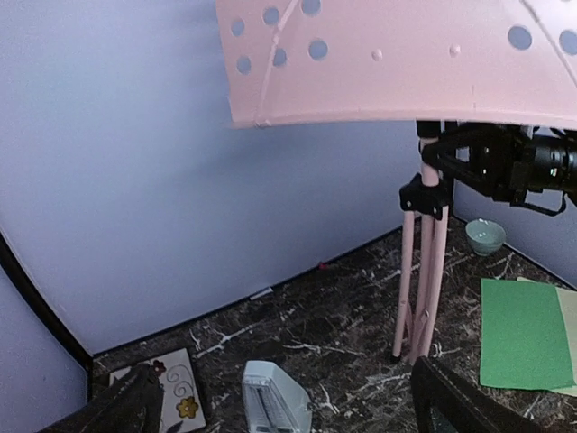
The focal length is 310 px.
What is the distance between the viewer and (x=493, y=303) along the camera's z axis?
561 mm

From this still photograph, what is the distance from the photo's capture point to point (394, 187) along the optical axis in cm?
84.0

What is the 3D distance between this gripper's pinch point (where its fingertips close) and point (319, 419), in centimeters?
47.0

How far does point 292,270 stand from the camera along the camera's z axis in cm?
80.1

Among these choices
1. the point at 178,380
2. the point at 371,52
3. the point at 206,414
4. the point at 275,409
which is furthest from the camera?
the point at 178,380

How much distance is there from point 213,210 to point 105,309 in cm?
35.8

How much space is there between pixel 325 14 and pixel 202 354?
2.154 ft

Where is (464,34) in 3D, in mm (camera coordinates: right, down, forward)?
(149, -148, 189)

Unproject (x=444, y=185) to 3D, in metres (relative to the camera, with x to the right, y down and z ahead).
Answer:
(0.168, -0.033, 0.285)

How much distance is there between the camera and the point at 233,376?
1.844 ft

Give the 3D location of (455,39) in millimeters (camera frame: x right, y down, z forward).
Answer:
(142, -145, 195)

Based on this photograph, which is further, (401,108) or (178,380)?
(178,380)

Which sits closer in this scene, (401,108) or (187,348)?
(401,108)

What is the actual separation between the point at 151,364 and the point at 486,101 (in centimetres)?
73.4

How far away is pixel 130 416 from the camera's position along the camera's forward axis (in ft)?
0.24

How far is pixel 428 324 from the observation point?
0.35m

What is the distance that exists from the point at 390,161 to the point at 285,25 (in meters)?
0.61

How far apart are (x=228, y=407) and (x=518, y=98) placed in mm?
624

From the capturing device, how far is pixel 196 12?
0.48 meters

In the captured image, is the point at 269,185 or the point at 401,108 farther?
the point at 269,185

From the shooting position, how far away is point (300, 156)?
0.69 meters

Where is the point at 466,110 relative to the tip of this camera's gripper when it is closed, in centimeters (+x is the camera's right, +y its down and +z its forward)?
(15.1, -14.3, 12.2)

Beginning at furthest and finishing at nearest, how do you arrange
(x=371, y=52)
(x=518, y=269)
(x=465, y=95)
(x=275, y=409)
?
(x=518, y=269), (x=275, y=409), (x=371, y=52), (x=465, y=95)

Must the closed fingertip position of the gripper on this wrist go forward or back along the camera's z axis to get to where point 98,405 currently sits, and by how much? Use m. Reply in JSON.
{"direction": "back", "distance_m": 0.030}

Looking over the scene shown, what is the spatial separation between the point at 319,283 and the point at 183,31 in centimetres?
64.3

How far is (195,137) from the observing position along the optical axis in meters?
0.58

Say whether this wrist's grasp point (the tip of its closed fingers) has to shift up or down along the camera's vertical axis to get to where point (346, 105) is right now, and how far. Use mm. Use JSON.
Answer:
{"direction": "up", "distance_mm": 159}
